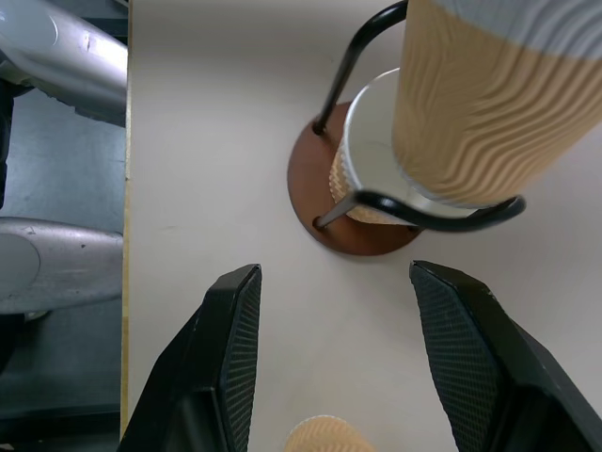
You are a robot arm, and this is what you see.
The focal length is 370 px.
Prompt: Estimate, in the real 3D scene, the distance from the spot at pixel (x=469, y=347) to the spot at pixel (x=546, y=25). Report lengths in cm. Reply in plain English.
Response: The 3D distance between the spot at pixel (x=469, y=347) and the spot at pixel (x=546, y=25) comes to 6.3 cm.

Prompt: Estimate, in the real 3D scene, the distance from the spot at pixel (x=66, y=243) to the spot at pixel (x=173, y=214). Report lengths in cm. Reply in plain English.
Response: The 3D distance between the spot at pixel (x=66, y=243) and the spot at pixel (x=173, y=214) comes to 20.0 cm.

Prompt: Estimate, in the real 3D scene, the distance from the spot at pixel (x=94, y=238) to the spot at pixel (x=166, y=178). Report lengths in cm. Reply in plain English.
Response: The 3D distance between the spot at pixel (x=94, y=238) and the spot at pixel (x=166, y=178) comes to 20.6 cm.

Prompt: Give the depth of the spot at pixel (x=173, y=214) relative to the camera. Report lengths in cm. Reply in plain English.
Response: The distance between the lens and the spot at pixel (x=173, y=214) is 24.1 cm.

